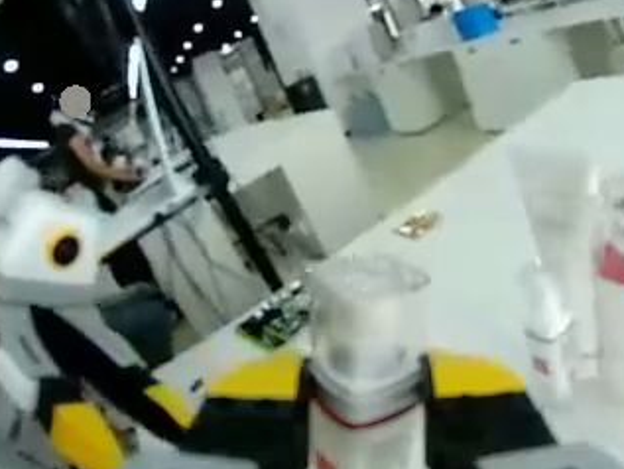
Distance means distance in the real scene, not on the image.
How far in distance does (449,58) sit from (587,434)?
3.720 meters

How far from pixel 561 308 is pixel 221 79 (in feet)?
17.940

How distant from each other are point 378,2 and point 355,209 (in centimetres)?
367.9

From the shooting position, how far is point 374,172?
3.208 metres

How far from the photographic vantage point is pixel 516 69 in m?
2.286

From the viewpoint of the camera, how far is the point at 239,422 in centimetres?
8.1

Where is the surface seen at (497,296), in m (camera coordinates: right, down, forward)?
(0.184, 0.068, 0.384)

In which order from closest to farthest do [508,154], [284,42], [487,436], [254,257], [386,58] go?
[487,436]
[508,154]
[254,257]
[386,58]
[284,42]

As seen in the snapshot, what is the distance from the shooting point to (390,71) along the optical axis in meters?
3.437

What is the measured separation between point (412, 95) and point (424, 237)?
10.437 feet

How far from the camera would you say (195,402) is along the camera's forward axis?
45.0cm

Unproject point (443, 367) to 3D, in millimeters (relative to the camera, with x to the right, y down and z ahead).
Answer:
(34, 36, 102)

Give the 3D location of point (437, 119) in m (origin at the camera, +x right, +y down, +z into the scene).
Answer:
(1.154, -1.052, 3.556)

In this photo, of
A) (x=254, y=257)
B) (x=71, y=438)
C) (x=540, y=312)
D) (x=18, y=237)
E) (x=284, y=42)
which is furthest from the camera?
(x=284, y=42)

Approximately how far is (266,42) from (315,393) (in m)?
5.241

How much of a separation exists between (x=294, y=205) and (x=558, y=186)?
194.3 centimetres

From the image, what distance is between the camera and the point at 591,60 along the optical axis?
2173mm

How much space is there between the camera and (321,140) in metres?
2.074

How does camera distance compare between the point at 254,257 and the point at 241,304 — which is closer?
the point at 254,257

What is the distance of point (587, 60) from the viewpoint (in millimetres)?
2162

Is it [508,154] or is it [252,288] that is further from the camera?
[252,288]

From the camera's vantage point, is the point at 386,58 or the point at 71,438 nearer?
the point at 71,438

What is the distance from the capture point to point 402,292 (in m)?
0.100
